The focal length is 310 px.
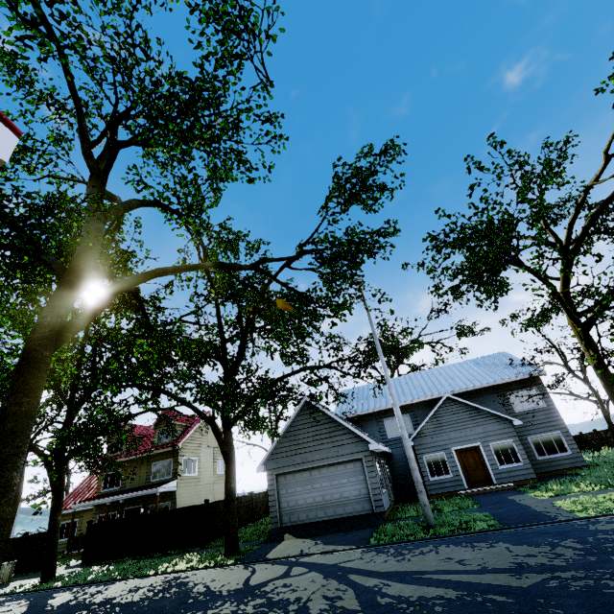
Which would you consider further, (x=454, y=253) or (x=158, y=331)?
(x=158, y=331)

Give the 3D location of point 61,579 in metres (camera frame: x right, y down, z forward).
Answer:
(-11.90, 13.25, 14.91)

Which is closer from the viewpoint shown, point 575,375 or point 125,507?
point 575,375

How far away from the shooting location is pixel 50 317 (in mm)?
7645

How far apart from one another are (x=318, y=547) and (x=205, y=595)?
4926 millimetres

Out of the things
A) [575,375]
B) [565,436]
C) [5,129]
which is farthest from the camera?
[565,436]

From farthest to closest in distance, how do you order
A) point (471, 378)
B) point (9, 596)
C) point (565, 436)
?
point (471, 378)
point (565, 436)
point (9, 596)

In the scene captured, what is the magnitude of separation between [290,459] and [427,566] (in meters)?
10.5

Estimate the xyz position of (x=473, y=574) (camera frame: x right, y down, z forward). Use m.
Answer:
(3.62, 5.81, 6.68)

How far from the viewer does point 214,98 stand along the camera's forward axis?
34.1 ft

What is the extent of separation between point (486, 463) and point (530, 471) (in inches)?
85.3

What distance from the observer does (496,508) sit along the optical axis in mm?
12719

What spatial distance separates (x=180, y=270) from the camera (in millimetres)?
10320

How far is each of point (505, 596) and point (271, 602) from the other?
5.02 meters

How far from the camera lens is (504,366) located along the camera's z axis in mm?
24547

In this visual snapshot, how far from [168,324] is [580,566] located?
68.7 ft

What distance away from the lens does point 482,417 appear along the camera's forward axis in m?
19.5

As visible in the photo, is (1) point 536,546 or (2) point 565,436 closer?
(1) point 536,546

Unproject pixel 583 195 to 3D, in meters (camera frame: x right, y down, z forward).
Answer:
(10.78, -4.35, 11.95)

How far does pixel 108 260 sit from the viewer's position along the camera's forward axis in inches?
604

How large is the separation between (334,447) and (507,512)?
7.96m

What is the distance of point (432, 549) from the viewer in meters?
9.14

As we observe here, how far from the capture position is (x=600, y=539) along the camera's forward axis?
7375 millimetres
